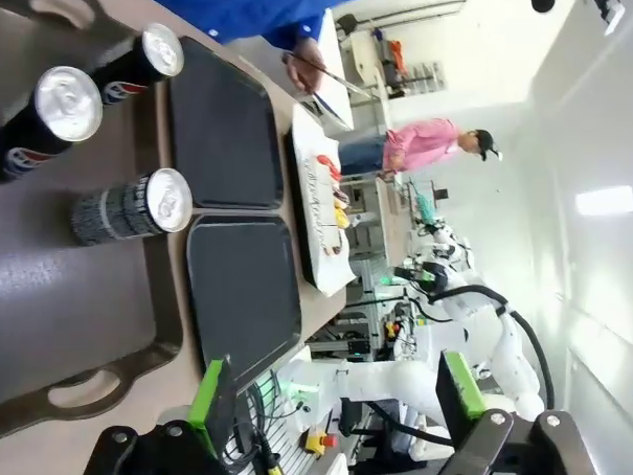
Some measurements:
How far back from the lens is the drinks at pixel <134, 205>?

About 26.3 centimeters from the camera.

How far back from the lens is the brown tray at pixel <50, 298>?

About 27.3 centimeters from the camera.

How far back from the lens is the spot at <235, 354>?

About 54.6 centimeters from the camera.

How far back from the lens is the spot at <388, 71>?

About 424.2 centimeters from the camera.

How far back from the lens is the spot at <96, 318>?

About 32.0 centimeters from the camera.

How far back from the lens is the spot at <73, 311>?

About 29.5 centimeters from the camera.

